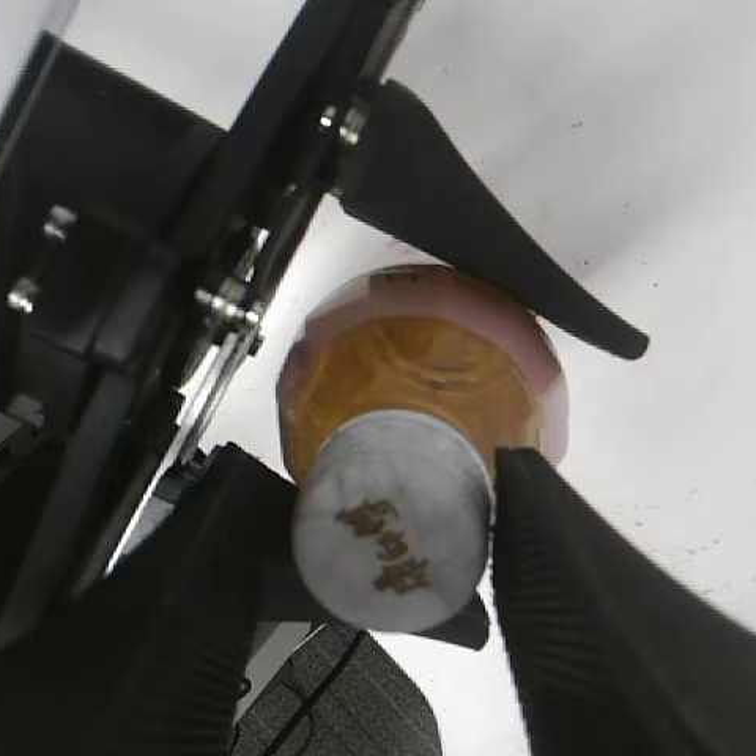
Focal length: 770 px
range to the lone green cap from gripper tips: not in the image
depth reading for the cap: 110 mm
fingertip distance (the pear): can't see any pear
